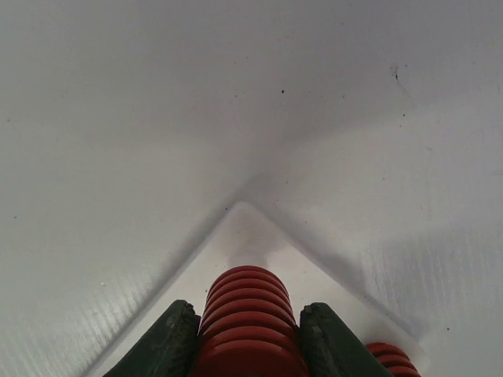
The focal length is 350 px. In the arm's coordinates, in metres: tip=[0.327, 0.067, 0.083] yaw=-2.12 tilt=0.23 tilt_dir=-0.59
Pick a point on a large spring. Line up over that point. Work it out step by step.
Large spring: pixel (249, 369)
Going straight down, the gripper lands at: (241, 321)
Error right in the picture: about 0.001 m
Error up in the picture: about 0.000 m
Picture right, in the arm's axes = (cos(yaw), sin(yaw)) = (cos(-2.12), sin(-2.12)) = (-0.522, -0.853)
Picture up, in the arm's axes = (-sin(yaw), cos(yaw)) = (0.853, -0.522)
Move = error right * picture right + error up * picture up = 0.001 * (-0.522, -0.853) + 0.000 * (0.853, -0.522) = (-0.001, -0.001) m
Goal = tip + move = (0.327, 0.067) + (-0.001, -0.001) = (0.326, 0.066) m
Length of the move = sqrt((-0.001)^2 + (-0.001)^2) = 0.001 m
Lined up to begin with (within 0.02 m)? 0.001 < 0.02, so yes
